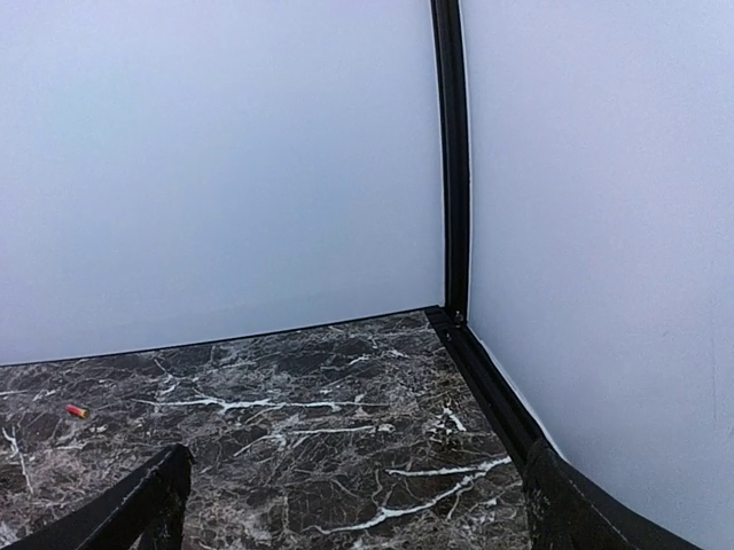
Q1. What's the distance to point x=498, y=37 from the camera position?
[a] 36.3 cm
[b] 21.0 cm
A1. [a] 36.3 cm

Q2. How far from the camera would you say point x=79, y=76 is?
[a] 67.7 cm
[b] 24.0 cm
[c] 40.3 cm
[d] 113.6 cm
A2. [c] 40.3 cm

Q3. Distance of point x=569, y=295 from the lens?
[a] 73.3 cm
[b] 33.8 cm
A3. [b] 33.8 cm

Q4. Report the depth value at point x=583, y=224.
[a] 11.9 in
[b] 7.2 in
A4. [a] 11.9 in

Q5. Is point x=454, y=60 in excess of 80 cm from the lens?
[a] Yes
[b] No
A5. [b] No

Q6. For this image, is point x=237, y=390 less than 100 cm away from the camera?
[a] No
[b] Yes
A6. [b] Yes

